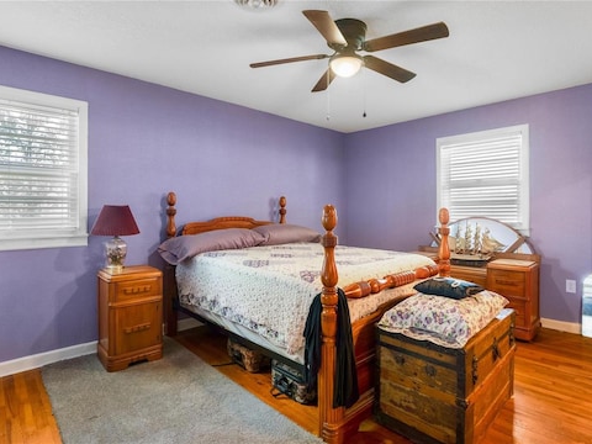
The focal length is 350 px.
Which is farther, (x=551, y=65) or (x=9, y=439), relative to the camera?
(x=551, y=65)

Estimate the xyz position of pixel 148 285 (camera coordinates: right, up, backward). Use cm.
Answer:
(-121, -52, -289)

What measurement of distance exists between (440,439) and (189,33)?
298 centimetres

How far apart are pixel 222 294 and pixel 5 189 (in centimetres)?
185

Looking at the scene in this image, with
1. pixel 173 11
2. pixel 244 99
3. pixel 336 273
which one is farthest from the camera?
pixel 244 99

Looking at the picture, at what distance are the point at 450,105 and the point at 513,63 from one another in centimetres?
111

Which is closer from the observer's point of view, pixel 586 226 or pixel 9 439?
pixel 9 439

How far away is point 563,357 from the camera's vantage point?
9.49 feet

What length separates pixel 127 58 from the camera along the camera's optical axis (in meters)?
2.90

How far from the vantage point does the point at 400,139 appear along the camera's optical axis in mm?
4758

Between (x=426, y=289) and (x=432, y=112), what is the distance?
2903mm

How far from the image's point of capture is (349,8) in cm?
212

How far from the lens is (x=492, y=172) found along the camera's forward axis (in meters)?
3.93

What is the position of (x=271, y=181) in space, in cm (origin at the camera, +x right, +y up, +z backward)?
(-30, 52, -447)

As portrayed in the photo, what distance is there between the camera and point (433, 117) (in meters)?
4.39

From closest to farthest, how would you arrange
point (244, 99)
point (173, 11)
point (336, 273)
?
point (336, 273)
point (173, 11)
point (244, 99)

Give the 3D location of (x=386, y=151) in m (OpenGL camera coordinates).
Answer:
(1.31, 1.02, -4.92)

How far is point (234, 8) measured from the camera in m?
2.17

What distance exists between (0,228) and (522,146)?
4.89 meters

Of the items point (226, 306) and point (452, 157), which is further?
point (452, 157)

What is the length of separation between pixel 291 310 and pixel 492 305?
122 centimetres

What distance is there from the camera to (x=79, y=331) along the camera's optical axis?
121 inches

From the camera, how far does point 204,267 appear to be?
118 inches
